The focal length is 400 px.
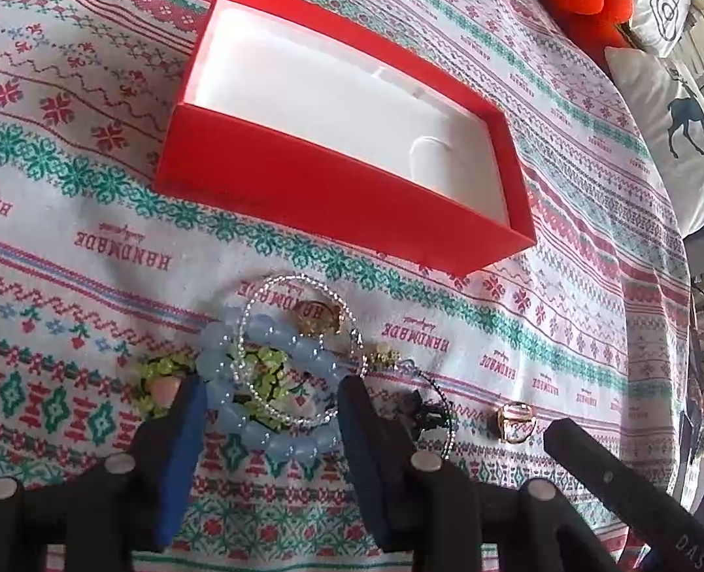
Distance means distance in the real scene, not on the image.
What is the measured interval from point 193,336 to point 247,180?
0.201ft

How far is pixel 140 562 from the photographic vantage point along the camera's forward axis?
0.097 m

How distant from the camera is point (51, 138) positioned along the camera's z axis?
0.387 ft

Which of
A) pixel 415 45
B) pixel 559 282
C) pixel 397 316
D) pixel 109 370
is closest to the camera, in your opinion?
pixel 109 370

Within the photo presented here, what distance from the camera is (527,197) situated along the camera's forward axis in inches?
7.74

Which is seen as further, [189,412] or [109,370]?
[109,370]

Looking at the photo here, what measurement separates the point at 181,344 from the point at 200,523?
0.067 meters

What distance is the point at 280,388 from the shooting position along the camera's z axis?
15.1 centimetres

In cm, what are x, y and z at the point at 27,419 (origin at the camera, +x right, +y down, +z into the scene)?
(-10.3, 4.5, 9.4)

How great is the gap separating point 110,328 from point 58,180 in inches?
2.46

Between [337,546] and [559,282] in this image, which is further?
[559,282]

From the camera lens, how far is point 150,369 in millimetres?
124

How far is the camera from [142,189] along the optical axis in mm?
141

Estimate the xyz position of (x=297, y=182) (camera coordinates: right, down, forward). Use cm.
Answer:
(-1.9, -3.8, 14.3)

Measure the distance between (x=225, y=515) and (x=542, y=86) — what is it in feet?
1.565

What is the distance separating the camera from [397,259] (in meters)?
0.206

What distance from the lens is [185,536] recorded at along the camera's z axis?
11.0 cm

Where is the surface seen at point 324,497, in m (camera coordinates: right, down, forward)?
(-0.008, 0.086, 0.148)

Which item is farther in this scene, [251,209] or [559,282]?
[559,282]

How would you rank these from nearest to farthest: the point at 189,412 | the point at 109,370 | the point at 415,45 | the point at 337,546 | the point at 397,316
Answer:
the point at 189,412 < the point at 109,370 < the point at 337,546 < the point at 397,316 < the point at 415,45

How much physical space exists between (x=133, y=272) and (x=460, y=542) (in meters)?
0.133

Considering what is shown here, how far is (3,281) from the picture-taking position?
9.8 cm

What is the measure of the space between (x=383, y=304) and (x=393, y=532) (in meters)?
0.128
